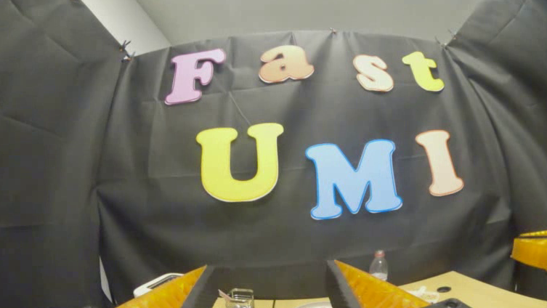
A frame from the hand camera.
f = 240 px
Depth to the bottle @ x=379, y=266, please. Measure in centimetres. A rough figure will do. ~61cm
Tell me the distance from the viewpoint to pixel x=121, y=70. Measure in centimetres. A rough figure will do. ~110cm
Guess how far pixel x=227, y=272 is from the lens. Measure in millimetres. ~770mm
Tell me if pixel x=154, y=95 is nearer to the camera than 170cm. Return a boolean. True
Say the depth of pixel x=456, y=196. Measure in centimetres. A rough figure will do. ~76cm
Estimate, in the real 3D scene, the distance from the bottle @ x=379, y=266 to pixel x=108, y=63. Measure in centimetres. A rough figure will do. ~171cm
